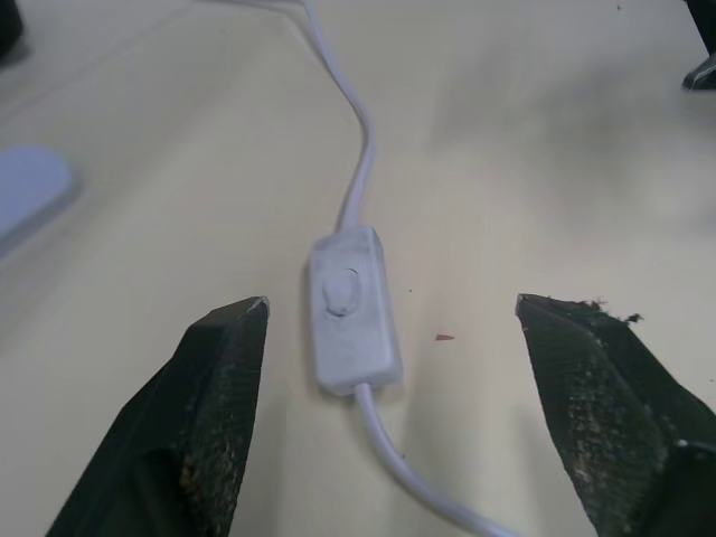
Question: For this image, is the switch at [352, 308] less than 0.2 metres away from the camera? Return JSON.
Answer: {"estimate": true}

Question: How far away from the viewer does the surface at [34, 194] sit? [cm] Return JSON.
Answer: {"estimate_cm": 18.4}

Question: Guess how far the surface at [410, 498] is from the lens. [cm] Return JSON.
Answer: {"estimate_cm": 12.9}

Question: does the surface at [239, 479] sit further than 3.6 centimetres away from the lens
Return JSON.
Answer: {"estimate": true}

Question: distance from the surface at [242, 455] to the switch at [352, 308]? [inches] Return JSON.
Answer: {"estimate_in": 3.1}

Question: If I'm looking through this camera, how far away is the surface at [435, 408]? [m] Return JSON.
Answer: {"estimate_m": 0.147}

